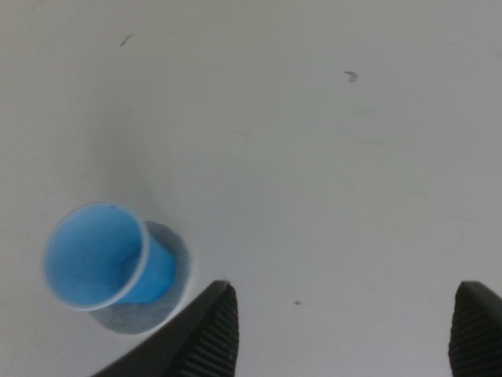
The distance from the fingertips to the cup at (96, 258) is 292 millimetres.
